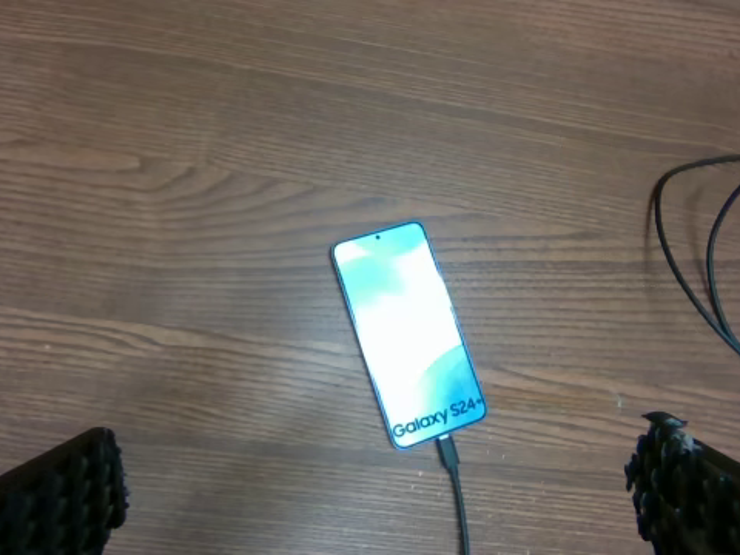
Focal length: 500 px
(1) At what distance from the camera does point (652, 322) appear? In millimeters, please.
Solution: Depth: 417 mm.
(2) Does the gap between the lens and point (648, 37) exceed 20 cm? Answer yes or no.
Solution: Yes.
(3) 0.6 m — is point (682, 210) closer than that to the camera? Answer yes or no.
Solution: Yes.
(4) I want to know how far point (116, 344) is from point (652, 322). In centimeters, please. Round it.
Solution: Looks like 42 cm.
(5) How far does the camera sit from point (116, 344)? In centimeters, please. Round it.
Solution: 34 cm from the camera.
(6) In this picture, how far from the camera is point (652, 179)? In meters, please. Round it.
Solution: That's 0.44 m.
